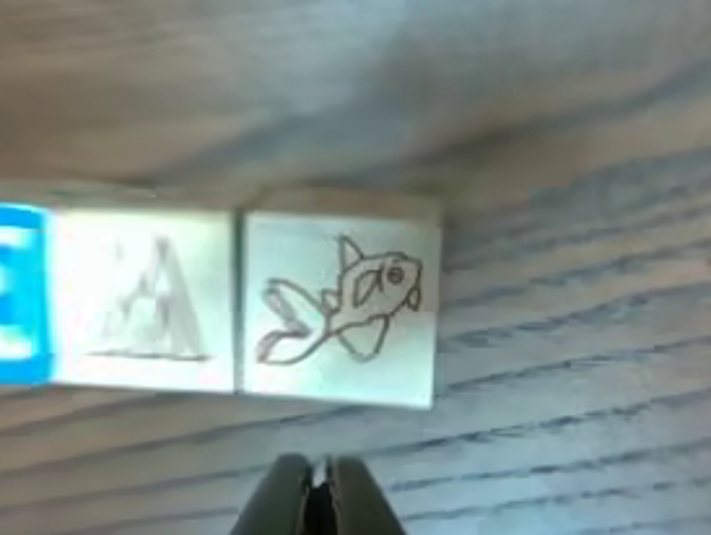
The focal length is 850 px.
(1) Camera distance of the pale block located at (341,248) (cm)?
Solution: The z-distance from the camera to the pale block located at (341,248) is 12.8cm.
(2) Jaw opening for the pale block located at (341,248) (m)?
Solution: The width across the pale block located at (341,248) works out to 0.030m.
